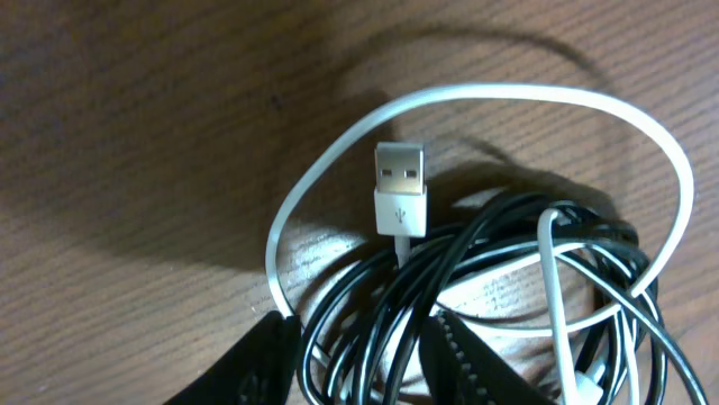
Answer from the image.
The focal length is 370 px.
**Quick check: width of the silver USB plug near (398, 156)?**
Roughly 12 millimetres.

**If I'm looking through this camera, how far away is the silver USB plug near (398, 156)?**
Roughly 91 millimetres.

